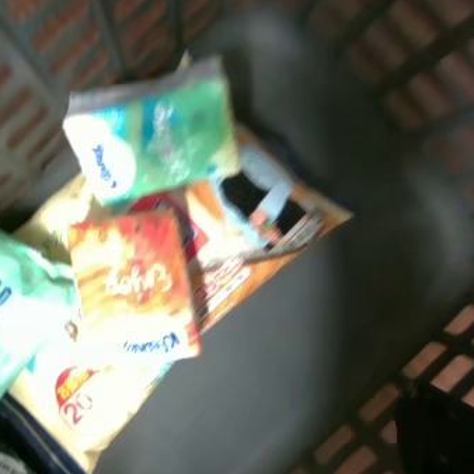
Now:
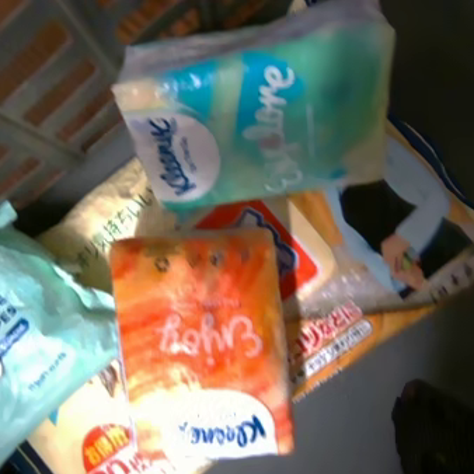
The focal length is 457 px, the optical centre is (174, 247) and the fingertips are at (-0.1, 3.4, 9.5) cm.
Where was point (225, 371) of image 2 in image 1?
[149, 302]
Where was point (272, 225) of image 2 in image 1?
[177, 209]
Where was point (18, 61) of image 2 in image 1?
[3, 112]
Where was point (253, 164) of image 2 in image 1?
[156, 167]
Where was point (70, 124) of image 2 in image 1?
[33, 149]
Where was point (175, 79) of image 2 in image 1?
[102, 114]
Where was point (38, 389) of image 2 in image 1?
[20, 339]
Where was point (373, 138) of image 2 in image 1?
[227, 145]
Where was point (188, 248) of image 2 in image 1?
[119, 224]
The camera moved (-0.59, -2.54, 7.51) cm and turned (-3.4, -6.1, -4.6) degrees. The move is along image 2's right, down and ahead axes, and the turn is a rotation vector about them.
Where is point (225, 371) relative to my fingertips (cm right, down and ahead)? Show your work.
In image 1: (149, 302)
Lens distortion: small
Without the rotation = (149, 302) rotated by (3.4, 6.1, 4.6) degrees = (194, 274)
Parallax in y = 274 - 371 = -97 px
Pixels from centre = 274 - 247 = 27 px
Depth = (focal length × move down - pixels from centre × move ahead) / parallax = (457 × (-2.54) - 27 × 7.51) / (-97) = (-1160.78 - 202.77) / (-97) = -1363.55 / (-97) = 14.1 cm
Right of the camera = (x - centre x) × depth / focal length = (225 - 174) × 14.1 / 457 = 1.6 cm
Down from the camera = (y - centre y) × depth / focal length = (371 - 247) × 14.1 / 457 = 3.8 cm
Offset = (right, down, depth) - fingertips = (1.6, 3.8, 14.1) - (-0.1, 3.4, 9.5) = (1.7, 0.4, 4.6) cm
If I closed now, would that point be between the fingertips? no
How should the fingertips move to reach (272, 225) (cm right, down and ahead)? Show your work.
In image 1: (177, 209)
Lens distortion: small
Without the rotation = (177, 209) rotated by (3.4, 6.1, 4.6) degrees = (230, 184)
Parallax in x = 230 - 272 = -42 px
Pixels from centre = 230 - 174 = 56 px
Depth = (focal length × move right - pixels from centre × move ahead) / parallax = (457 × (-0.59) - 56 × 7.51) / (-42) = (-269.63 - 420.56) / (-42) = -690.19 / (-42) = 16.4 cm
Right of the camera = (x - centre x) × depth / focal length = (272 - 174) × 16.4 / 457 = 3.5 cm
Down from the camera = (y - centre y) × depth / focal length = (225 - 247) × 16.4 / 457 = -0.8 cm
Offset = (right, down, depth) - fingertips = (3.5, -0.8, 16.4) - (-0.1, 3.4, 9.5) = (3.6, -4.2, 6.9) cm
If I closed now, would that point be between the fingertips? no
